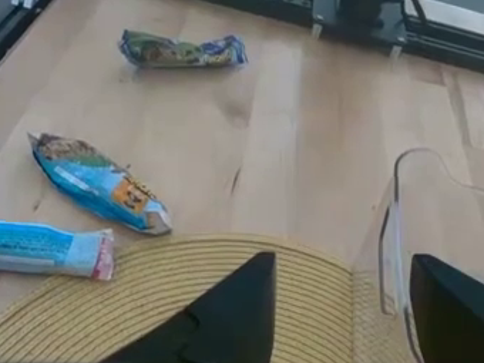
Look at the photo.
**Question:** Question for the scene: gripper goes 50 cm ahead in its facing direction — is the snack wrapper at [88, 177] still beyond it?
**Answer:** no

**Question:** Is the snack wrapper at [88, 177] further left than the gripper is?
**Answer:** yes

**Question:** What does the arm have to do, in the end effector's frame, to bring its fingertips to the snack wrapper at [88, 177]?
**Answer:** left: 16.5 cm, down: 4.4 cm and forward: 22.5 cm

